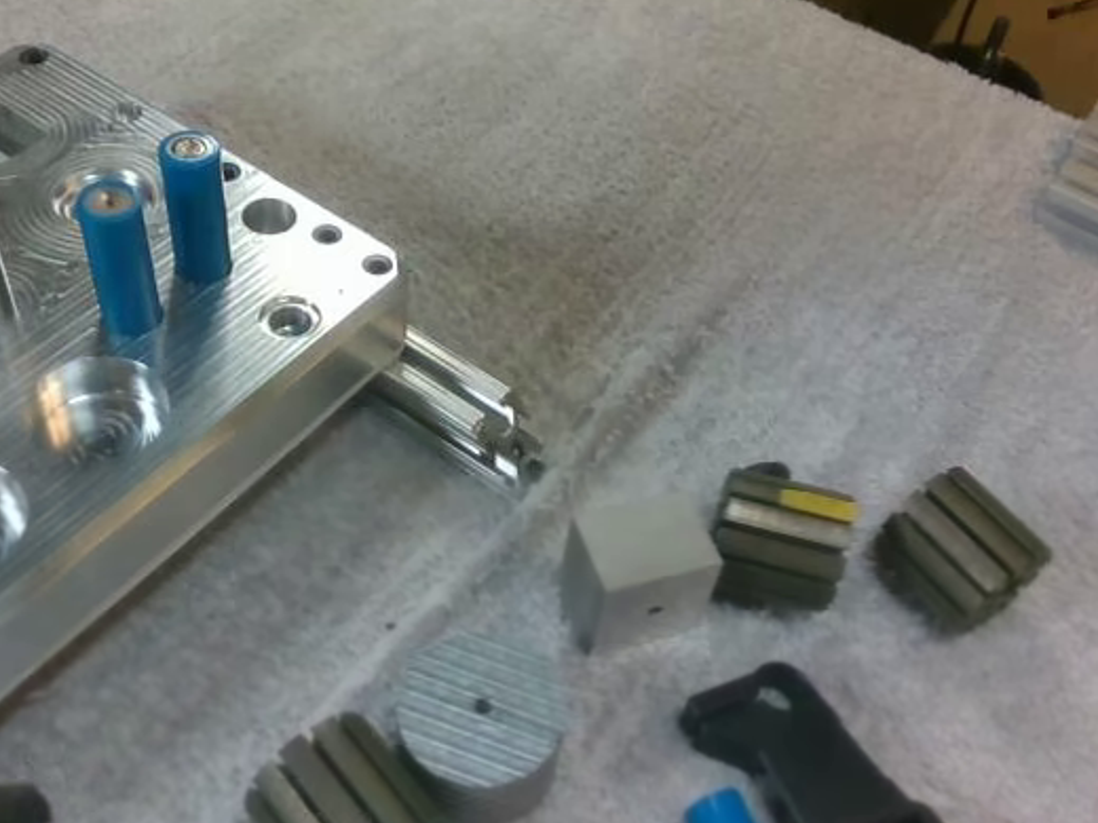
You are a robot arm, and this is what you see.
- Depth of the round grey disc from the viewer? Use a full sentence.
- Looking through the camera, the round grey disc is about 352 mm away.
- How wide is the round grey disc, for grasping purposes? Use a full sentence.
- To grasp the round grey disc, the gripper must open about 45 mm.
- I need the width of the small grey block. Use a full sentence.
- In reality, the small grey block is 51 mm wide.
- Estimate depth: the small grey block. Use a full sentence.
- From the look of it, the small grey block is 379 mm from the camera.
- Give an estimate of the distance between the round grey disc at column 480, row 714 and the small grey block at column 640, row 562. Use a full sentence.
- Measured in 3D, the distance from the round grey disc at column 480, row 714 to the small grey block at column 640, row 562 is 66 mm.
